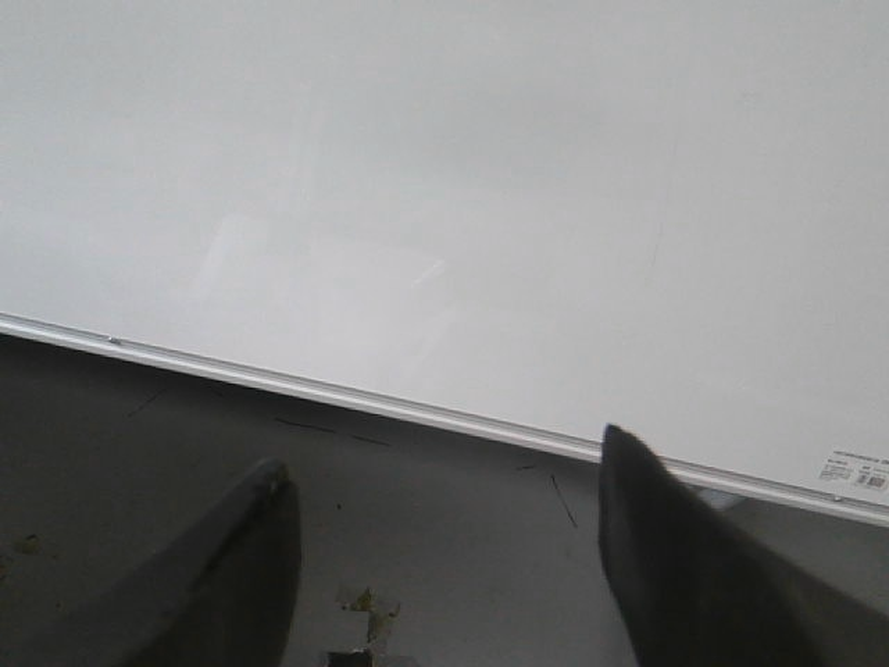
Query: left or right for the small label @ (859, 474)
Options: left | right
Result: right
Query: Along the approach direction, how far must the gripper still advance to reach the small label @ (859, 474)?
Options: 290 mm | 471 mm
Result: 290 mm
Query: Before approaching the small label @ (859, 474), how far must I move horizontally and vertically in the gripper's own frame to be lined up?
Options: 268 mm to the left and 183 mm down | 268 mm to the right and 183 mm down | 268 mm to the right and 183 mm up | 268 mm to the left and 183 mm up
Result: 268 mm to the right and 183 mm down
